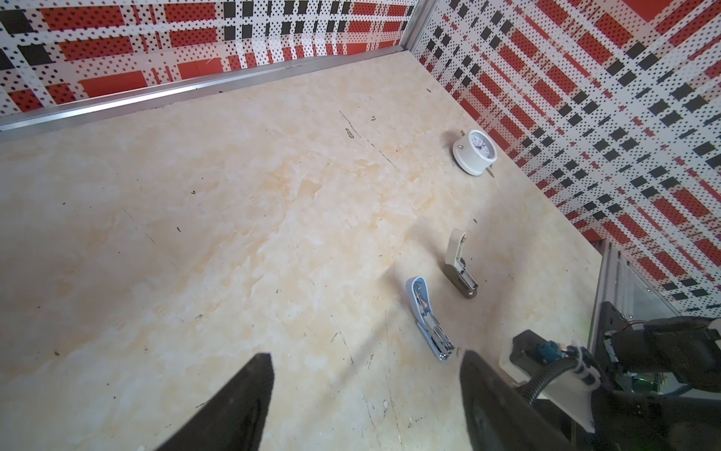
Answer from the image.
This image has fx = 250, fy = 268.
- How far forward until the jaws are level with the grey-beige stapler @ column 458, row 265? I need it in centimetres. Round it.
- Close to 26 cm.
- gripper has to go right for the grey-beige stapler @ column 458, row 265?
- yes
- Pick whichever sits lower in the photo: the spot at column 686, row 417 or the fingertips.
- The spot at column 686, row 417 is lower in the photo.
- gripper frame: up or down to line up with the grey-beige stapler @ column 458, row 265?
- Move down.
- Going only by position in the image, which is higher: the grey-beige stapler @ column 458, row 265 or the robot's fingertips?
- In the image, the grey-beige stapler @ column 458, row 265 appears higher than the robot's fingertips.
